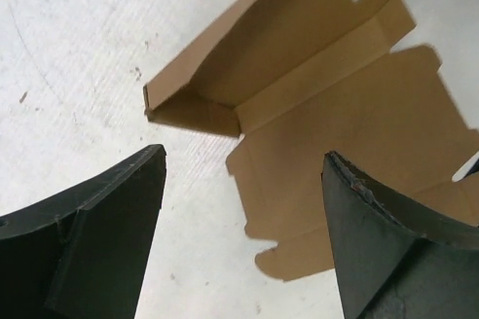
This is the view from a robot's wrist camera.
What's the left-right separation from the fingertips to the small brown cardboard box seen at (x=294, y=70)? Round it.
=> 3 centimeters to the right.
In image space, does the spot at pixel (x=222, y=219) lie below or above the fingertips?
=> Below.
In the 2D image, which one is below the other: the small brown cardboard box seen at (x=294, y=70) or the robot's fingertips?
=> The robot's fingertips.
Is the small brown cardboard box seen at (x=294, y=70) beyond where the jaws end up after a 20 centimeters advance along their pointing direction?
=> nope
